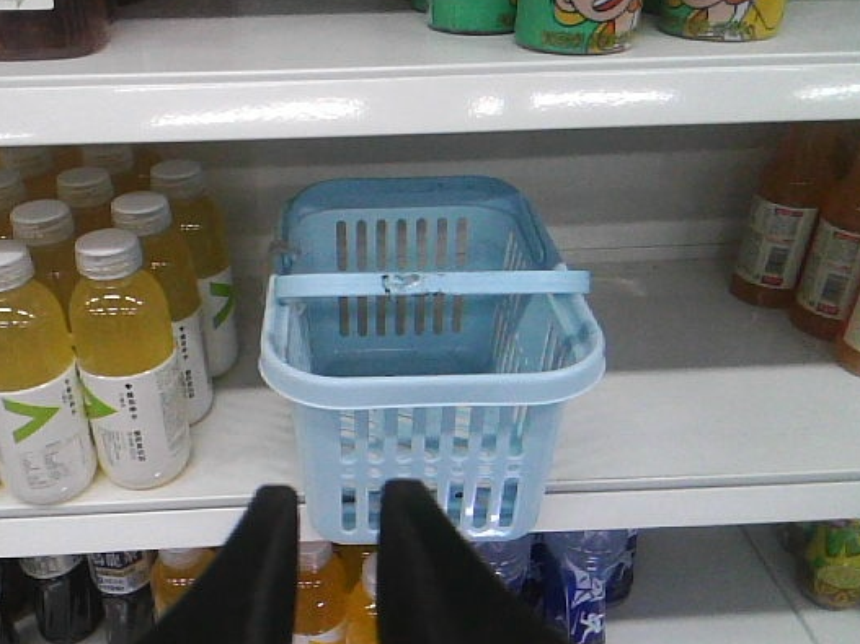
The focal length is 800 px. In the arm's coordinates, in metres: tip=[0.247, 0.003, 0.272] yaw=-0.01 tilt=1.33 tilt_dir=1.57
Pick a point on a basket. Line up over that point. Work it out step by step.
Basket: at (433, 379)
Spot straight below the gripper: below the picture
Gap right in the picture: about 0.052 m
Gap up in the picture: about 0.258 m
Picture right, in the arm's axes = (cos(yaw), sin(yaw)) = (cos(-0.01), sin(-0.01)) = (1.000, -0.010)
Picture up, in the arm's axes = (-sin(yaw), cos(yaw)) = (0.010, 1.000)
Move = gap right * picture right + gap up * picture up = 0.052 * (1.000, -0.010) + 0.258 * (0.010, 1.000) = (0.055, 0.257) m
New position = tip + move = (0.247, 0.003) + (0.055, 0.257) = (0.302, 0.260) m
Length of the move = sqrt(0.055^2 + 0.257^2) = 0.263 m
Lined up to begin with (within 0.02 m)? 0.263 >= 0.02, so no
